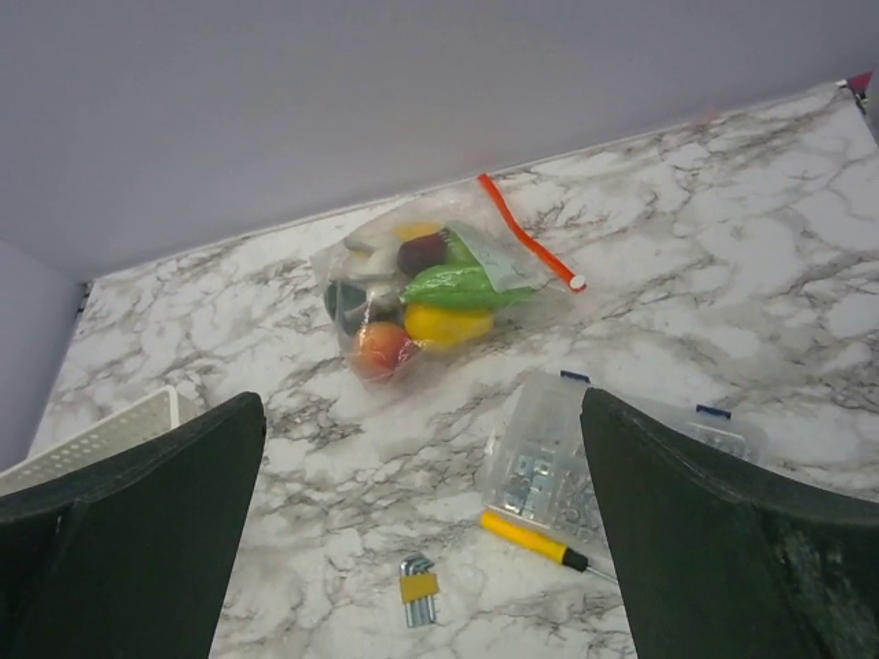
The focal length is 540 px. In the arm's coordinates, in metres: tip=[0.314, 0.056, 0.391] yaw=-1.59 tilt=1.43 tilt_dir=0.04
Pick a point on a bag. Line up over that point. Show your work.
Bag: pixel (434, 275)
Going straight down, the gripper lands at: (594, 573)
Error right in the picture ≈ -0.104 m
Error up in the picture ≈ 0.271 m
Picture right, in the arm's axes = (cos(yaw), sin(yaw)) = (cos(-1.59), sin(-1.59)) = (-0.019, -1.000)
Picture up, in the arm's axes = (-sin(yaw), cos(yaw)) = (1.000, -0.019)
Move = error right × picture right + error up × picture up = -0.104 × (-0.019, -1.000) + 0.271 × (1.000, -0.019) = (0.273, 0.099) m
Target = tip + move = (0.314, 0.056) + (0.273, 0.099) = (0.587, 0.155) m
Length of the move = √(0.273² + 0.099²) = 0.290 m
Lined up to begin with (within 0.02 m)? 0.290 ≥ 0.02, so no
